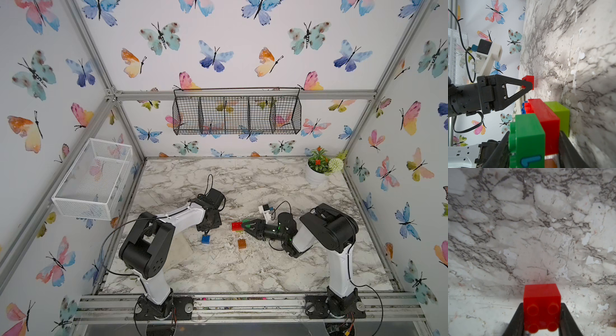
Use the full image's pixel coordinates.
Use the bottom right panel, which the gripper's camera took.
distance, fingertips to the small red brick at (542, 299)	2.4 cm.
